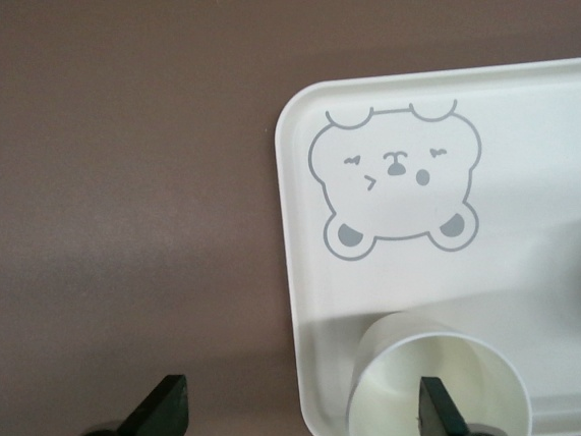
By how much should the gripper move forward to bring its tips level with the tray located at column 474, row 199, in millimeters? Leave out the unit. 81
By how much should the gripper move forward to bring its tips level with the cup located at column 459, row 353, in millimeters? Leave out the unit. 74
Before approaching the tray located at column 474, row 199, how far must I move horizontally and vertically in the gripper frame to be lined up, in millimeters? 99 right / 85 up
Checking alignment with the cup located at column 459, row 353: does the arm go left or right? right
